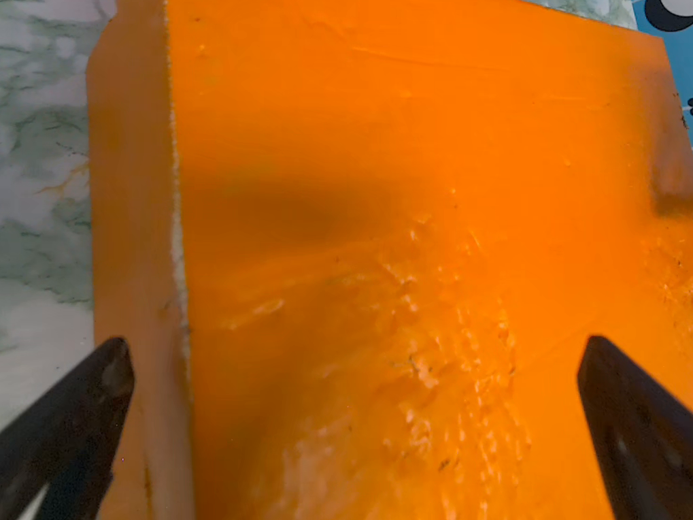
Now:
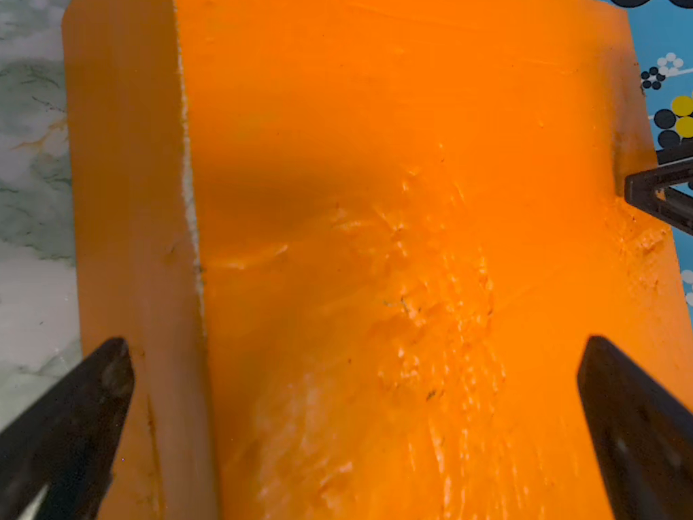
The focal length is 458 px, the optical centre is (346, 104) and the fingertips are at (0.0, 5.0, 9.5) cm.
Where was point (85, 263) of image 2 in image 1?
[100, 306]
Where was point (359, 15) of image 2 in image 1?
[364, 59]
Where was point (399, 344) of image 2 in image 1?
[407, 408]
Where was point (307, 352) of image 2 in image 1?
[303, 418]
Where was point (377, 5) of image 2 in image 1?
[383, 49]
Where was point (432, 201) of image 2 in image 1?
[444, 250]
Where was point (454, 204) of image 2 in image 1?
[469, 253]
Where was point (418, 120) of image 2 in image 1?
[429, 165]
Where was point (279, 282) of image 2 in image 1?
[273, 343]
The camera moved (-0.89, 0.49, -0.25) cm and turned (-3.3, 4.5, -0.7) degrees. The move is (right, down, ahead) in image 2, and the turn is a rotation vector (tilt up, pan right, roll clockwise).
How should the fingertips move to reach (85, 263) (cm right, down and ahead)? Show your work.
Match in image 1: (100, 306)
Lens distortion: small
With the camera's turn undone = (100, 306) rotated by (3.3, -4.5, 0.7) degrees = (56, 281)
Parallax in x = 56 - 85 = -29 px
Pixels from centre = 56 - 346 = -290 px
Depth = (focal length * move right - pixels from centre * move ahead) / parallax = (458 * (-0.89) - (-290) * (-0.25)) / (-29) = (-407.62 - 72.5) / (-29) = -480.12 / (-29) = 16.6 cm
Right of the camera: about -9.5 cm
Down from the camera: about 5.4 cm
Offset = (right, down, depth) - fingertips = (-9.5, 5.4, 16.6) - (0.0, 5.0, 9.5) = (-9.5, 0.4, 7.1) cm
Is that point where the fingertips would close? no
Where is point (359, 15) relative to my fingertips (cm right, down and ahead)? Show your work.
Match in image 1: (364, 59)
Lens distortion: small
With the camera's turn undone = (364, 59) rotated by (3.3, -4.5, 0.7) degrees = (329, 32)
Parallax in x = 329 - 359 = -30 px
Pixels from centre = 329 - 346 = -17 px
Depth = (focal length * move right - pixels from centre * move ahead) / parallax = (458 * (-0.89) - (-17) * (-0.25)) / (-30) = (-407.62 - 4.25) / (-30) = -411.87 / (-30) = 13.7 cm
Right of the camera: about 0.4 cm
Down from the camera: about -2.5 cm
Offset = (right, down, depth) - fingertips = (0.4, -2.5, 13.7) - (0.0, 5.0, 9.5) = (0.4, -7.5, 4.2) cm
Is that point where the fingertips would close? no
